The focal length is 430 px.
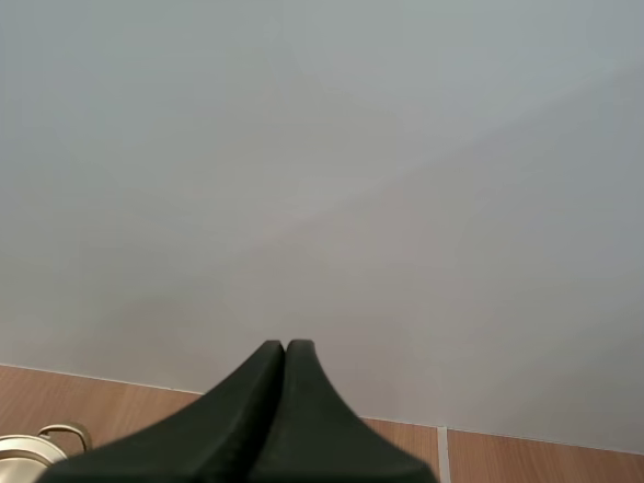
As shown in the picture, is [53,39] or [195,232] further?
[195,232]

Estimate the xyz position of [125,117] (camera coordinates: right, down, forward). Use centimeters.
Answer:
(-14.6, -9.2, 31.9)

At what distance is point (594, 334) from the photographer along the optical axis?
39.2 centimetres

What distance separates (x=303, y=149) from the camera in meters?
0.32

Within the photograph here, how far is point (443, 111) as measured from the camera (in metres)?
0.29

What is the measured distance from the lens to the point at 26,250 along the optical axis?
422 mm

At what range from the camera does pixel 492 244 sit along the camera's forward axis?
34.5 centimetres

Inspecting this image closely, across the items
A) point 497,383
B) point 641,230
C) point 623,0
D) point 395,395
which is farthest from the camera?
point 395,395

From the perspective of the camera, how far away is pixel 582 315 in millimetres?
379

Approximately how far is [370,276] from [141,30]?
0.26 m

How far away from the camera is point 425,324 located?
41.3cm

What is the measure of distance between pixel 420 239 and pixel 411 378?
0.20 m

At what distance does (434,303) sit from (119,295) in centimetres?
32.0

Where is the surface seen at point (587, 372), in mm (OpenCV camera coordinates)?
(276, 137, 427)

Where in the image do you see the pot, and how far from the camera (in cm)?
(7, 479), 40.8 cm

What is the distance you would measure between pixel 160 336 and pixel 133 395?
128mm

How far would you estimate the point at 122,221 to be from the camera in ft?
1.25

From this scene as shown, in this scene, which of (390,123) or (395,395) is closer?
(390,123)
